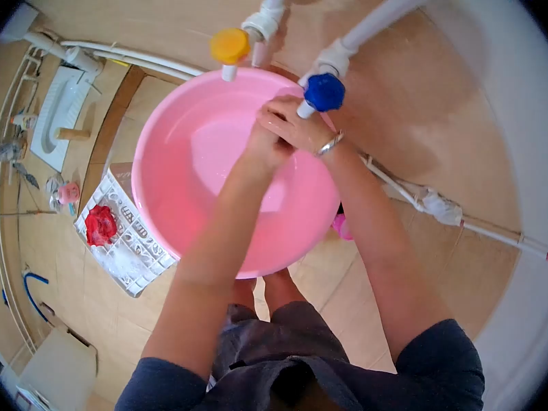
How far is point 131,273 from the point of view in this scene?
499 mm

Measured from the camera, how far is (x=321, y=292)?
4.030 ft

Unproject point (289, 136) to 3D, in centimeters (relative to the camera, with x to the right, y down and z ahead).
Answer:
(2.1, -8.9, 26.4)

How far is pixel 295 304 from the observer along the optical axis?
55.8 cm

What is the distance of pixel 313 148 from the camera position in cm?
26.9

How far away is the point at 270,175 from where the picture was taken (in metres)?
0.283

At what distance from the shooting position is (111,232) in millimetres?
444

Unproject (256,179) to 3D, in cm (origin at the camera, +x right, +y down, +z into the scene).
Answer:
(-2.3, -3.3, 26.9)

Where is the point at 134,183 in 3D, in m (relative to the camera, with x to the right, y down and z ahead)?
(-0.255, -0.041, 0.322)

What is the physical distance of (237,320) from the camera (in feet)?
1.545

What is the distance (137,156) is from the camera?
32.2cm

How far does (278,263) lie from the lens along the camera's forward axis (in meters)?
0.428
